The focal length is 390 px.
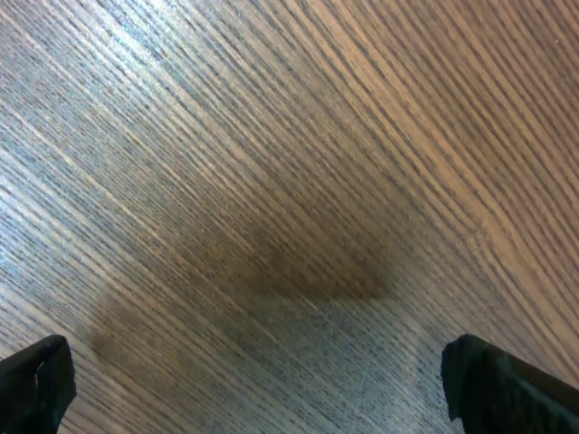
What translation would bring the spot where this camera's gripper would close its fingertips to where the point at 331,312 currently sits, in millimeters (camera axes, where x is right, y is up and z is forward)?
(19, 6, 19)

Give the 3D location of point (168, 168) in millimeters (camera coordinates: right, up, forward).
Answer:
(-32, 13, 100)

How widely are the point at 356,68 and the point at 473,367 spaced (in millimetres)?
78

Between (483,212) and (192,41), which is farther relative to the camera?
(483,212)

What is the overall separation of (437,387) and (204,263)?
0.08m

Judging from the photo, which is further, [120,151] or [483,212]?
[483,212]

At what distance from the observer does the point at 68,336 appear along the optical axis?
0.10 meters

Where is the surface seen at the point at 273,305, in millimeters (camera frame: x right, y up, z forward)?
(-5, -25, 110)

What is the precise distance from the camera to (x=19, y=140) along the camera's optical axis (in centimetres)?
9.3

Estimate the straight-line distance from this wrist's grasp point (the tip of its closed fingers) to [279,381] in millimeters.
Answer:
24

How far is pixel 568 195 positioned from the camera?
4.78 inches

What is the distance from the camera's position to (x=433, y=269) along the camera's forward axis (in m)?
0.12

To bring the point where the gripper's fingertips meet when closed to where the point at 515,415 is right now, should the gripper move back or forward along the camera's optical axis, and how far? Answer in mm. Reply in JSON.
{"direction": "back", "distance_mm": 20}

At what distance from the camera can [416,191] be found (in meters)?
0.11

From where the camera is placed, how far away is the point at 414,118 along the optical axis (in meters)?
0.11

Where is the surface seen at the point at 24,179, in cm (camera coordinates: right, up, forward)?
(-6.7, 1.0, 9.4)

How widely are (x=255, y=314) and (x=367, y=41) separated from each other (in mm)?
80

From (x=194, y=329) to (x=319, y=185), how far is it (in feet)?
0.17

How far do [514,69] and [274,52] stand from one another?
0.223ft

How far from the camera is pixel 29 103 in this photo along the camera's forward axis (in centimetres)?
9.2

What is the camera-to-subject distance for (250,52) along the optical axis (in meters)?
0.10

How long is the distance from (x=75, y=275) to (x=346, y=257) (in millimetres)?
74

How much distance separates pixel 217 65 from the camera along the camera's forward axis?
0.325ft

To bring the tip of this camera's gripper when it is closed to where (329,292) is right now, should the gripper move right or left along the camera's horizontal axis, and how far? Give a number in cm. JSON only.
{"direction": "right", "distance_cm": 1.8}
